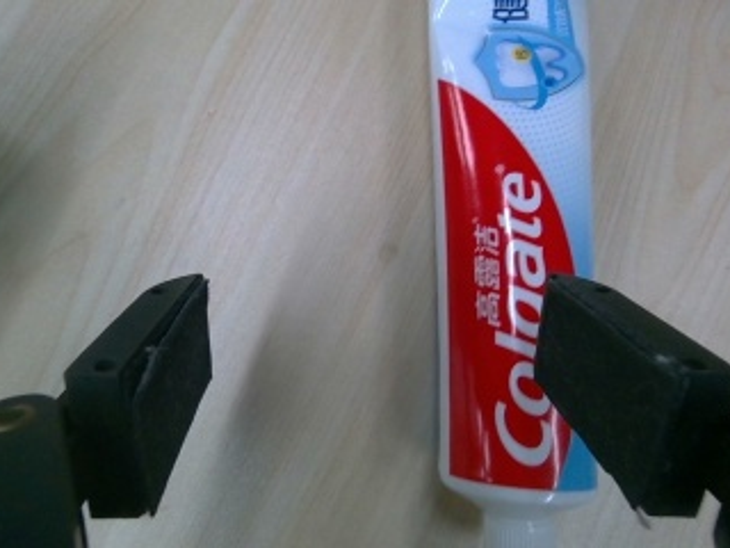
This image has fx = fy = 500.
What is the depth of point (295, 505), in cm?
14.6
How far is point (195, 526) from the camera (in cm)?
14.4
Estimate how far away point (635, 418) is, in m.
0.07
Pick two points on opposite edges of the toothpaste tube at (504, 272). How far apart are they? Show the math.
Real size: about 3.8 cm
Edges: (438, 274), (588, 271)
Size in pixels = sqrt((588 - 438)^2 + (274 - 271)^2) = 150 px
